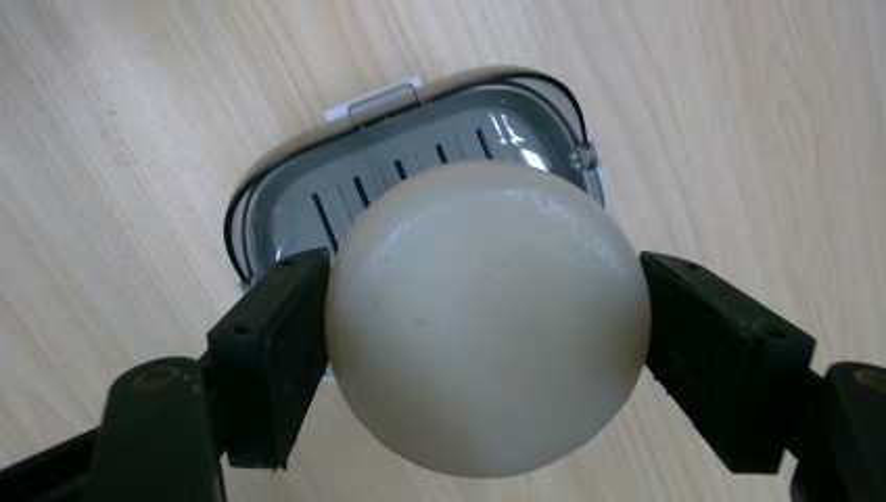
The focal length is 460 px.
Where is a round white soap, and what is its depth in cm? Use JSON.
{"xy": [487, 300], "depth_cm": 7.5}
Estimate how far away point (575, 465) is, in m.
0.239
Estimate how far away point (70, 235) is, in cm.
18.4
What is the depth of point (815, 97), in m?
0.222
